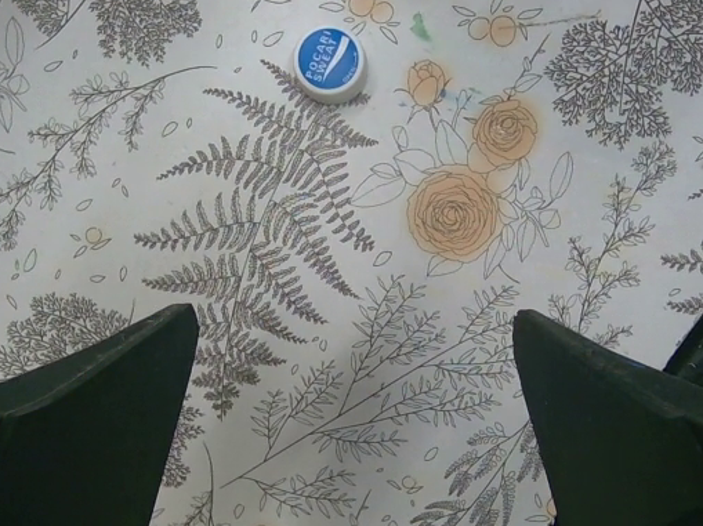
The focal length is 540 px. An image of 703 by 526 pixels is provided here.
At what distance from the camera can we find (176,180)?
0.238m

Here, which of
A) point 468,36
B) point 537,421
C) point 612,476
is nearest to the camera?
point 612,476

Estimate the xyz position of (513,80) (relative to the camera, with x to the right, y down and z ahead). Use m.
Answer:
(0.068, -0.077, 0.227)

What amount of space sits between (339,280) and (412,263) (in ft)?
0.107

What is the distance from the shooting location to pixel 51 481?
83mm

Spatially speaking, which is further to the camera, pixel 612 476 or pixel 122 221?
pixel 122 221

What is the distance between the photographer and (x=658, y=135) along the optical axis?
8.86 inches

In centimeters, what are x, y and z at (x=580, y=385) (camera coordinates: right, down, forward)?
(4.5, 2.4, 10.6)

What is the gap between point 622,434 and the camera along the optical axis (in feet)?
0.297

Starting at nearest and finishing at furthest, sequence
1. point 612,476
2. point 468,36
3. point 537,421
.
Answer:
point 612,476
point 537,421
point 468,36

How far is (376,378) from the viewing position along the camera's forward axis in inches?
9.42

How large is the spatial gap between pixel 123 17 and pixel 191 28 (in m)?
0.031

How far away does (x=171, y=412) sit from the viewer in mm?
131

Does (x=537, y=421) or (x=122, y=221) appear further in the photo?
(x=122, y=221)

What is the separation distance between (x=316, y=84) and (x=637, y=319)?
0.168 meters

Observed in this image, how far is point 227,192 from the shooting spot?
23.7cm

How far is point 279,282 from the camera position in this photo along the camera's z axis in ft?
0.782

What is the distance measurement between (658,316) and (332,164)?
15.5 centimetres

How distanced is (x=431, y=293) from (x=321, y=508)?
11.0cm

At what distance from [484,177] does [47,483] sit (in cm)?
19.3

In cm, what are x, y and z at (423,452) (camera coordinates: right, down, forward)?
(3.2, 8.4, 24.1)

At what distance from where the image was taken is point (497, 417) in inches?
9.35

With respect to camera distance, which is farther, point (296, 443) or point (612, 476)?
point (296, 443)
